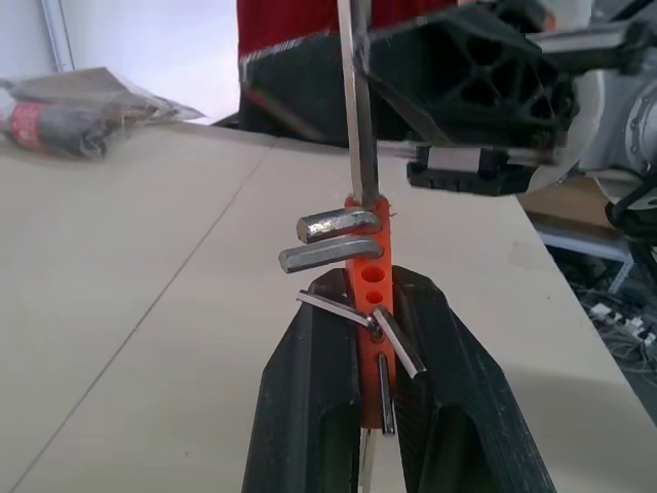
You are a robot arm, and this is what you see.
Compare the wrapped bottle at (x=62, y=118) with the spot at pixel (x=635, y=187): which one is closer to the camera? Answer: The spot at pixel (x=635, y=187).
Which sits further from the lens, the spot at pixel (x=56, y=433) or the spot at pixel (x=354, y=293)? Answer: The spot at pixel (x=56, y=433).
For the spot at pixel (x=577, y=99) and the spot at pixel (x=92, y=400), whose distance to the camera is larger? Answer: The spot at pixel (x=92, y=400).
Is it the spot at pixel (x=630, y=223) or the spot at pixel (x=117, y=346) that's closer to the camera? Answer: The spot at pixel (x=630, y=223).
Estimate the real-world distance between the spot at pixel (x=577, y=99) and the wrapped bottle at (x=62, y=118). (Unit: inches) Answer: Approximately 22.9 inches.
